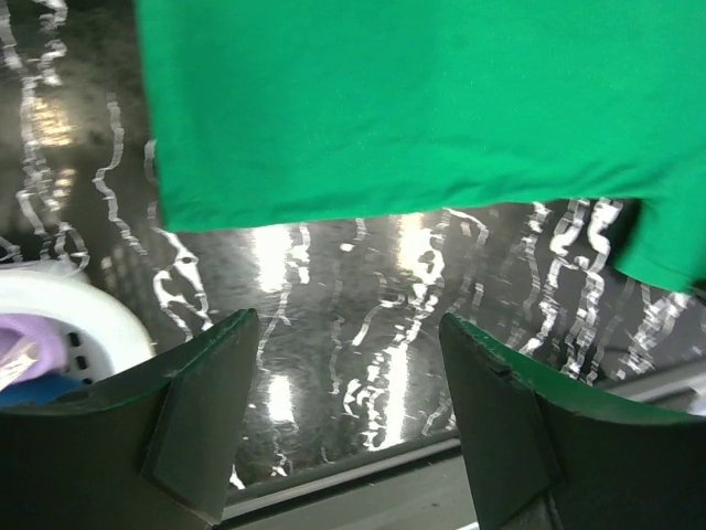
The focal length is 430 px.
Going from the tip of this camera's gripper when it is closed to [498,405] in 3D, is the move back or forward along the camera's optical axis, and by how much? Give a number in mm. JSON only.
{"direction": "back", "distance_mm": 51}

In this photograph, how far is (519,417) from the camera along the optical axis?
3.37 inches

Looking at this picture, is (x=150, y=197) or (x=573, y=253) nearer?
(x=150, y=197)

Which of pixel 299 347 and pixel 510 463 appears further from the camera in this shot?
pixel 299 347

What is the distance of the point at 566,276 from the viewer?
0.371 m

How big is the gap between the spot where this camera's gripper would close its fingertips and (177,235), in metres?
0.135

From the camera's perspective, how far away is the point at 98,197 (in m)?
0.215

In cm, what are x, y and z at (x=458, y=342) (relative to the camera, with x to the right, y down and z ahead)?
(3.3, 2.3, 13.5)

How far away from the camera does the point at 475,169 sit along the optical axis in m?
0.288

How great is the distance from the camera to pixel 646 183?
0.357m

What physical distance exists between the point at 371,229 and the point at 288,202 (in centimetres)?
5.9

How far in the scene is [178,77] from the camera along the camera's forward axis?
20.5 cm

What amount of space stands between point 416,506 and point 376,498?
54 millimetres

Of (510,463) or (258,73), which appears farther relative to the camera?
(258,73)

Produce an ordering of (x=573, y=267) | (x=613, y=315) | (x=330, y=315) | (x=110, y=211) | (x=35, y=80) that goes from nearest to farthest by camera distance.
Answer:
1. (x=35, y=80)
2. (x=110, y=211)
3. (x=330, y=315)
4. (x=573, y=267)
5. (x=613, y=315)

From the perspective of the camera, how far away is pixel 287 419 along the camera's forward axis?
1.056 feet

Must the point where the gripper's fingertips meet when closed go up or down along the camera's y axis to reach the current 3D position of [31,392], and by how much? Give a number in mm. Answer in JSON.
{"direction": "down", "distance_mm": 37}

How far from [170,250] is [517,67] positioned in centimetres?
23.7

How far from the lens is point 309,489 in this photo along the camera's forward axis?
1.197 ft

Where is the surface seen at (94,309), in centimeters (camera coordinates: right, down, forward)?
(-8.3, 1.3, 13.6)

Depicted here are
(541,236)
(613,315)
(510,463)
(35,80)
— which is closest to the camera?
(510,463)

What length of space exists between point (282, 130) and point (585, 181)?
23.8cm

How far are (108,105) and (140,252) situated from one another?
0.247ft

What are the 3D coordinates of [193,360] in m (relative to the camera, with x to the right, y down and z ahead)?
(-0.037, 0.021, 0.099)

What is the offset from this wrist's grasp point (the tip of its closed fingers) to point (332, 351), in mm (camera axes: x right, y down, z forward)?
(-14, 40, 161)

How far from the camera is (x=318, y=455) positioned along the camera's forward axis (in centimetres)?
35.0

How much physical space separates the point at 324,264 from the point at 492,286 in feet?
0.476
